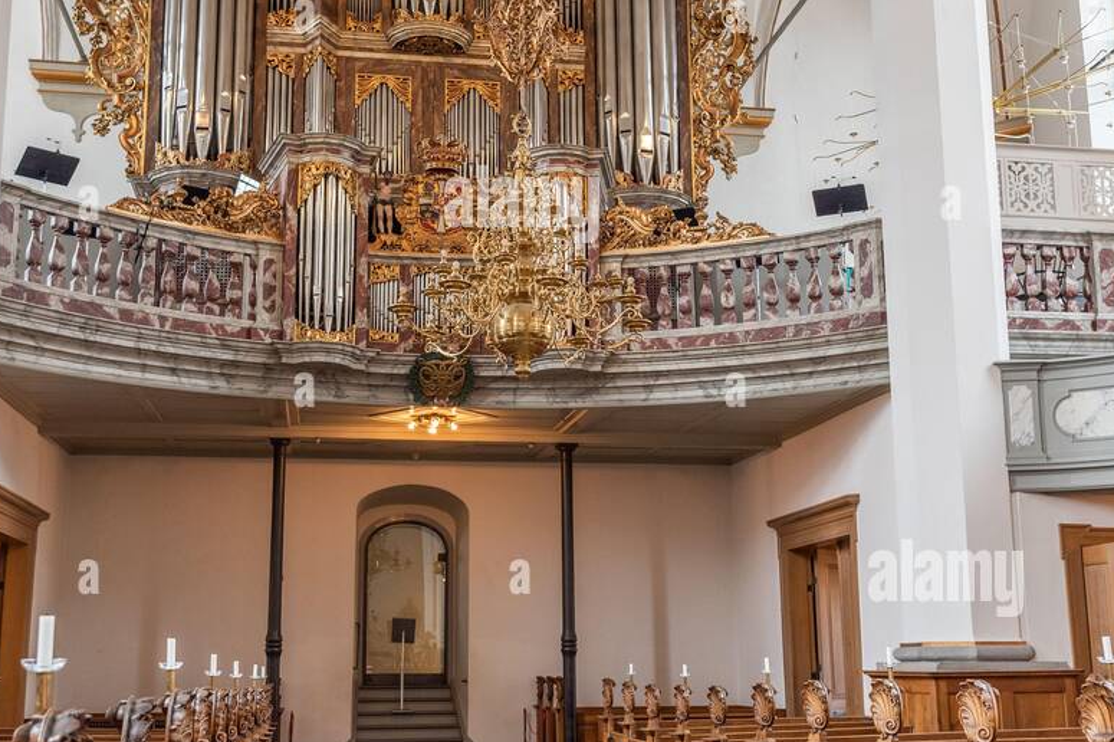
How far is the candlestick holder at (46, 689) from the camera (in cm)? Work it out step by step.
Edges: (37, 659), (37, 715)
True span ≈ 16.3 cm
Span in the image = 715 - 659 = 56 px
Focal length ≈ 1520 px
Distance = focal length · true span / span in the image = 1520 · 16.3 / 56 = 442.4 cm
